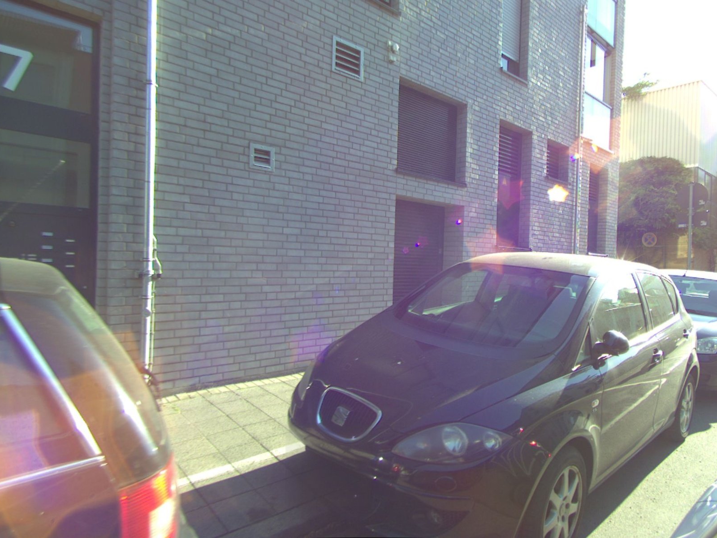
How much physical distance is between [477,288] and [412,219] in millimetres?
4031

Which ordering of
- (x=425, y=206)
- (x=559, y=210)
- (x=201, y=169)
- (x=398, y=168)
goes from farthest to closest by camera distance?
1. (x=559, y=210)
2. (x=425, y=206)
3. (x=398, y=168)
4. (x=201, y=169)

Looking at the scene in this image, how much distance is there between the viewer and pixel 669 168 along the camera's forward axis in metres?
18.8

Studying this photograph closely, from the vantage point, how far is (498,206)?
26.7 feet

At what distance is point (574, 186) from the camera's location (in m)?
9.73

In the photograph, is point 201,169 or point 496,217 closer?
point 201,169

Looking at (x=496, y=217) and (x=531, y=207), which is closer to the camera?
(x=496, y=217)

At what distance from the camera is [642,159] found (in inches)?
767

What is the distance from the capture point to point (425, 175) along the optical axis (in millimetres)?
6901

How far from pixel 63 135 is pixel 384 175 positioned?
367 cm

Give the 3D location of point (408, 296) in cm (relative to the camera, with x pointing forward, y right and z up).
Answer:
(354, 40, -21)

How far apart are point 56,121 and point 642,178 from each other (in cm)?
2213

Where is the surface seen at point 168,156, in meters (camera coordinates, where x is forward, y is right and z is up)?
(4.32, -1.82, 1.04)

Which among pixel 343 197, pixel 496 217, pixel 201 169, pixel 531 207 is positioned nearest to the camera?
pixel 201 169

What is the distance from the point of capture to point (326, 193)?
551cm

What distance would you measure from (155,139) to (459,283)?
120 inches

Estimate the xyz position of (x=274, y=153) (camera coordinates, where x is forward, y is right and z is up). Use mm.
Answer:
(5009, -945, 1252)

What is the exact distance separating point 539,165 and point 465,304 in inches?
257

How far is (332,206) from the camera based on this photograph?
18.3 feet

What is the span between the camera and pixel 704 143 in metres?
18.2

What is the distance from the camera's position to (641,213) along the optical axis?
18527mm

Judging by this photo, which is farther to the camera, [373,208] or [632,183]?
[632,183]

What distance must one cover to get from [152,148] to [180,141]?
0.34m
